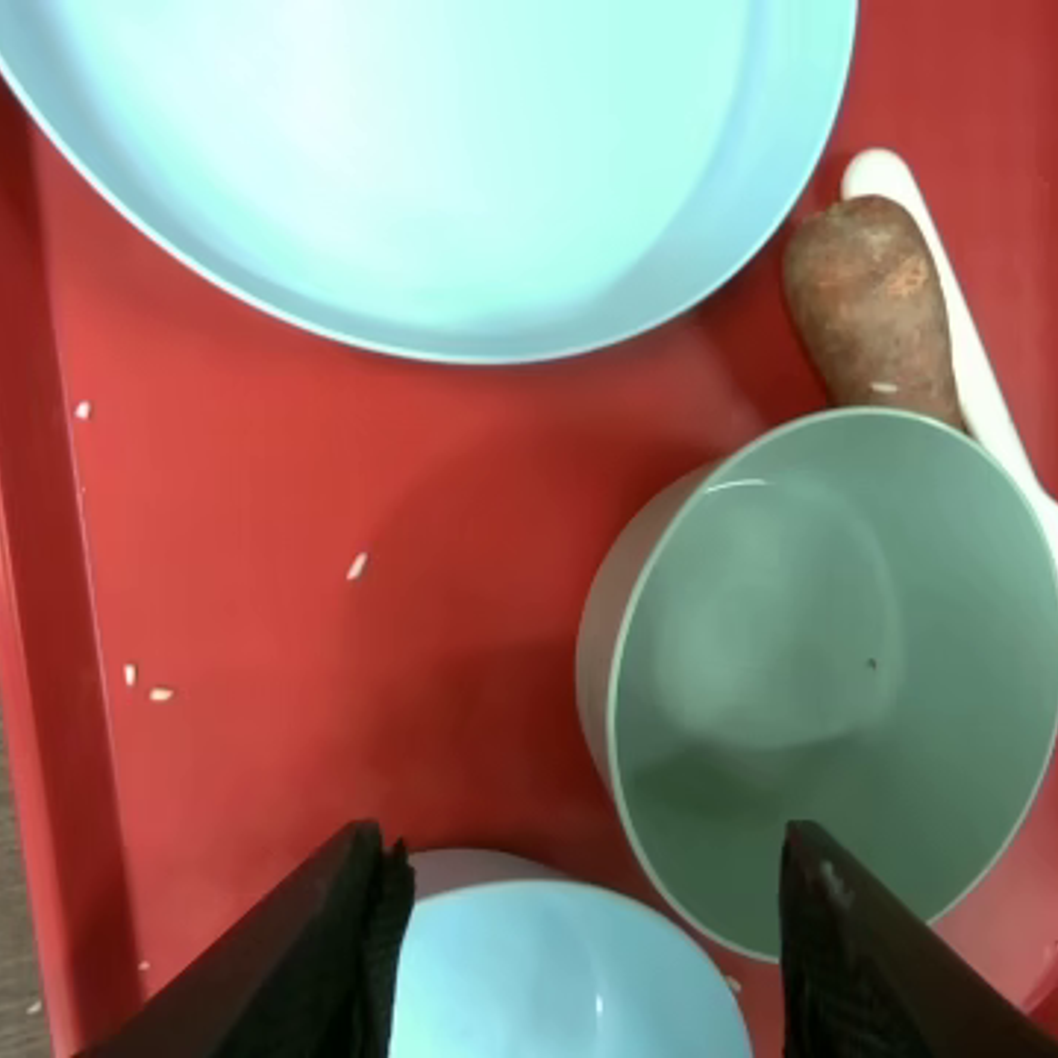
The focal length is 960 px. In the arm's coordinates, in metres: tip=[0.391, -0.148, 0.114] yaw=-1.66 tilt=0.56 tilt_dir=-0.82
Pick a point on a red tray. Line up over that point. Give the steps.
Red tray: at (386, 589)
Going straight down, the gripper lands at: (374, 659)
Gap right in the image ~ 0.003 m
Gap up in the image ~ 0.015 m
Image right, in the arm's axes = (cos(yaw), sin(yaw)) = (cos(-1.66), sin(-1.66)) = (-0.089, -0.996)
Image up, in the arm's axes = (-sin(yaw), cos(yaw)) = (0.996, -0.089)
Move = gap right * image right + gap up * image up = 0.003 * (-0.089, -0.996) + 0.015 * (0.996, -0.089) = (0.015, -0.004) m
Goal = tip + move = (0.391, -0.148) + (0.015, -0.004) = (0.406, -0.152) m
Distance to move = sqrt(0.015**2 + (-0.004)**2) = 0.016 m
Lined up already (within 0.02 m)? 0.016 < 0.02, so yes
